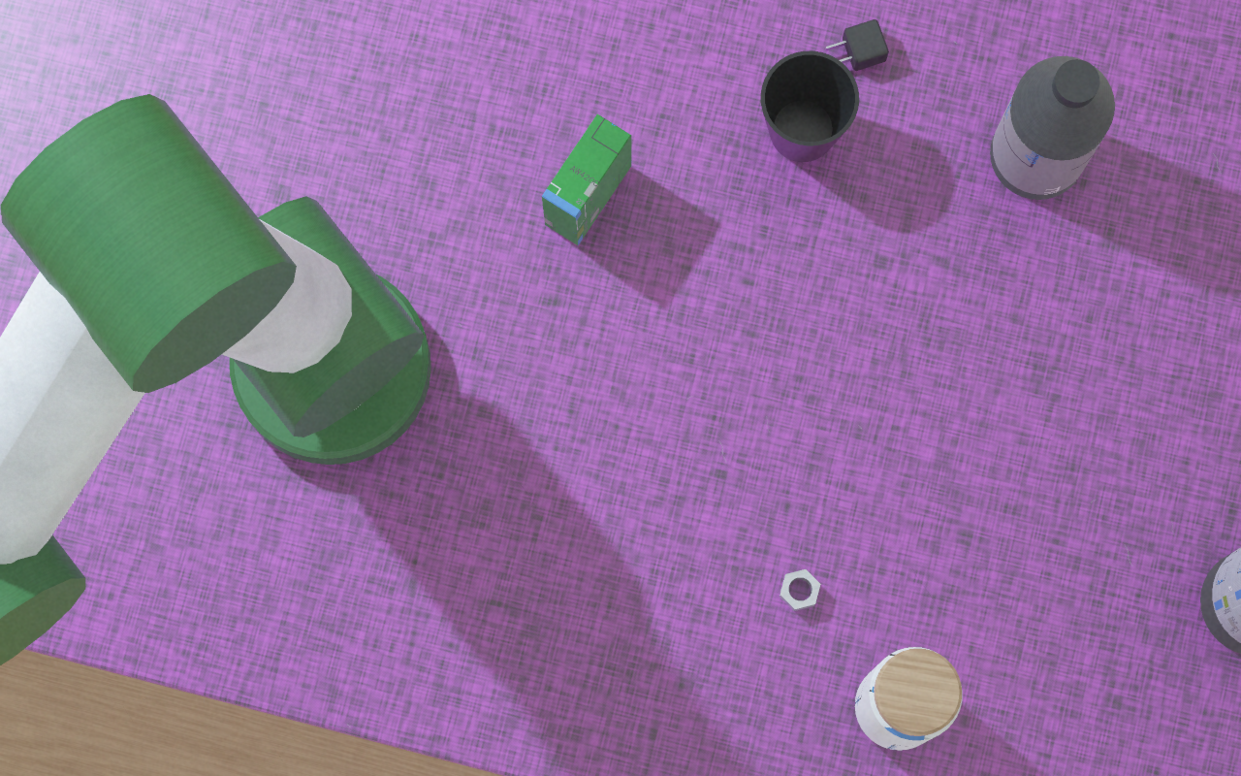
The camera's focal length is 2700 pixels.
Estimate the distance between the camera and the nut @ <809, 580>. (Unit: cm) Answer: The nut @ <809, 580> lies at roughly 191 cm from the camera.
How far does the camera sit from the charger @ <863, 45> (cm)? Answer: The charger @ <863, 45> has a depth from the camera of 197 cm.
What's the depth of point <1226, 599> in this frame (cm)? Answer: In camera coordinates, point <1226, 599> has a depth of 183 cm.
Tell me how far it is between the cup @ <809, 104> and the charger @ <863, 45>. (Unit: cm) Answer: The Euclidean distance from the cup @ <809, 104> to the charger @ <863, 45> measures 6 cm.
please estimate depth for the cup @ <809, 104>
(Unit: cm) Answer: The cup @ <809, 104> has a depth from the camera of 198 cm.
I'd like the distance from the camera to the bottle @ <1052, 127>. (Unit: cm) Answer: In this image, the depth of the bottle @ <1052, 127> is roughly 184 cm.
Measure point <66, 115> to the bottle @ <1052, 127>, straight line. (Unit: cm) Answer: The segment joining point <66, 115> and the bottle @ <1052, 127> has a length of 72 cm.
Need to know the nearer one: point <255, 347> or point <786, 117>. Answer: Of point <255, 347> and point <786, 117>, the shallower in depth is point <255, 347>.
